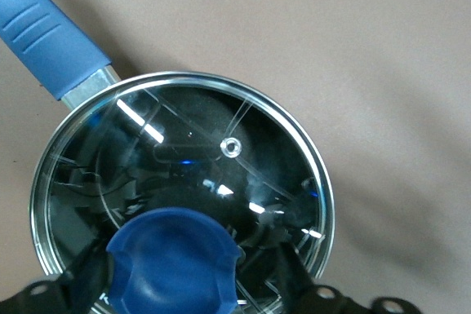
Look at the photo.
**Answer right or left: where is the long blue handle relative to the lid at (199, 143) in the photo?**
Left

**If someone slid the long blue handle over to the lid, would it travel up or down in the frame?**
Down

